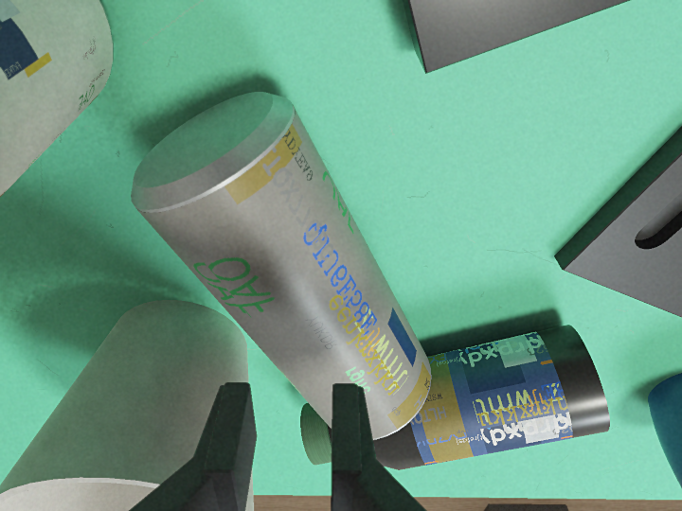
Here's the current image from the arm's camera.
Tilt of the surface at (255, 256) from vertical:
79°
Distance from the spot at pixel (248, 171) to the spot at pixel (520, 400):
6 inches
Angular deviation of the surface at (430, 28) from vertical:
90°
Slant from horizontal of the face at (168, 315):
81°
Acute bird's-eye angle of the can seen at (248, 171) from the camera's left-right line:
66°
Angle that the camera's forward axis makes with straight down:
40°
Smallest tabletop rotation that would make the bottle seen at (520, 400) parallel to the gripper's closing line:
20°
